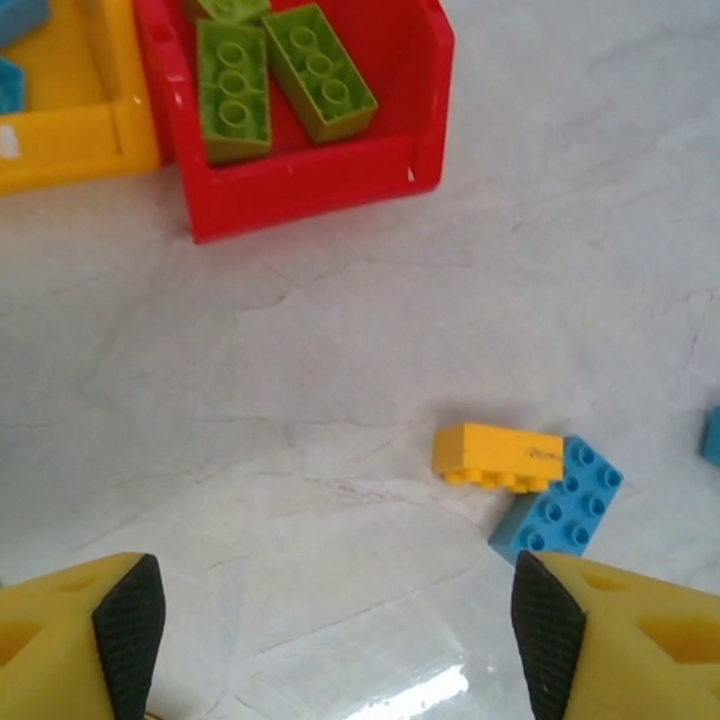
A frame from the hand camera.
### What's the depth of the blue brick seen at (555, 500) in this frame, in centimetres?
around 26.3 cm

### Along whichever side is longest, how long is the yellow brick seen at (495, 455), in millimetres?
around 57 mm

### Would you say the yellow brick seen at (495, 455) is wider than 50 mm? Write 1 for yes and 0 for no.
0

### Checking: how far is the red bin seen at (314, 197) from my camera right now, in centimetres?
around 25.4 cm

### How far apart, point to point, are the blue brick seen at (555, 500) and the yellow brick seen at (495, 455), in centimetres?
around 4.1 cm

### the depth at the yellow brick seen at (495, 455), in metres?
around 0.249 m

